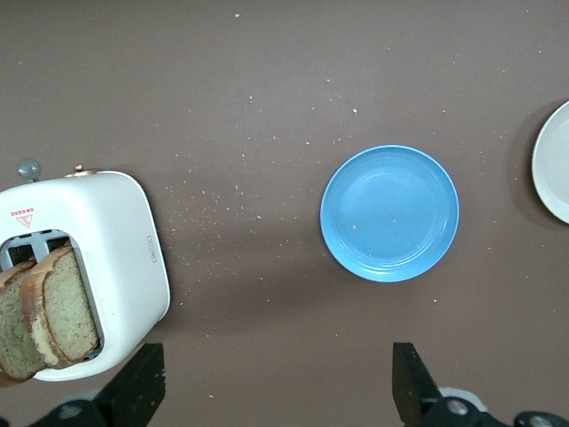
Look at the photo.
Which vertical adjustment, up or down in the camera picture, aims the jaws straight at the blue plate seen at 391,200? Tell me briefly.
Up, as the camera sees it.
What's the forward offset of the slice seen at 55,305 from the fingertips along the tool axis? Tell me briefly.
7.6 in in the pointing direction.
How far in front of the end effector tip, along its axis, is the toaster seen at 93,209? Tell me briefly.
10.1 in more.
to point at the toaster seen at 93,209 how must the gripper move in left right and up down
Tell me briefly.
Just 8.6 in to the left and 1.4 in up.
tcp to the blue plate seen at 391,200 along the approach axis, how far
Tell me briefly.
Around 15.8 in forward.
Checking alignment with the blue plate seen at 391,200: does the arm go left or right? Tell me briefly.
right
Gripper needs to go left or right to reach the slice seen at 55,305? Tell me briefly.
Left, judging by the image.
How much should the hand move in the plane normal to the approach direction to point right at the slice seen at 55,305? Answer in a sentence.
The in-plane displacement from the gripper axis to the slice seen at 55,305 amounts to 8.8 in to the left and 2.0 in down.
